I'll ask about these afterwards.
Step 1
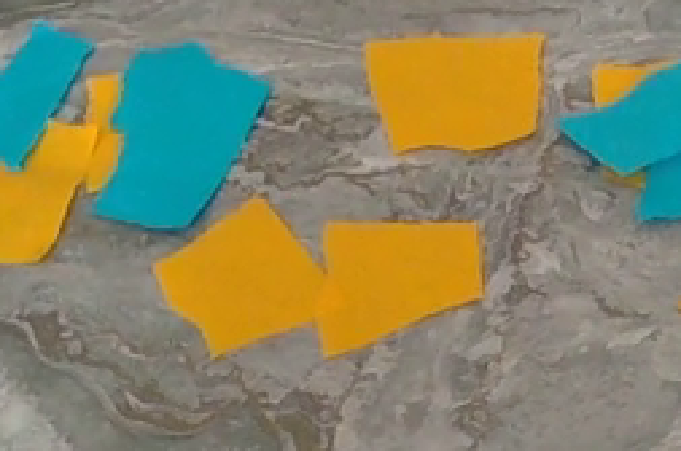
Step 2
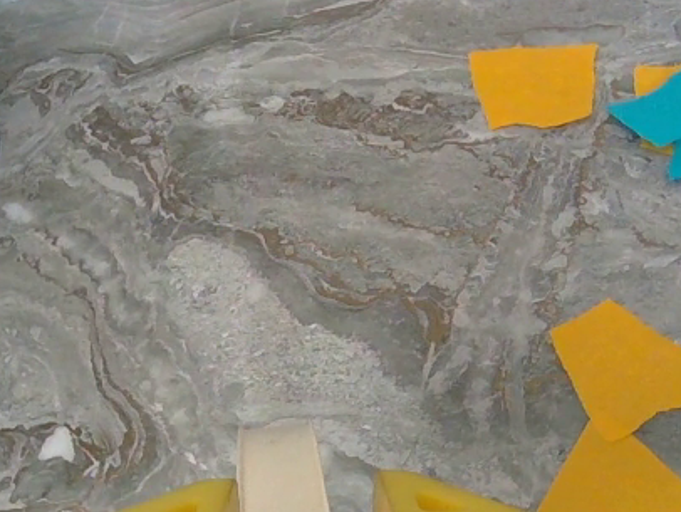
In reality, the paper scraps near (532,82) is 0.061 meters wide.
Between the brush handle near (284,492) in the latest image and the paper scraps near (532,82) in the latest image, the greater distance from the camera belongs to the paper scraps.
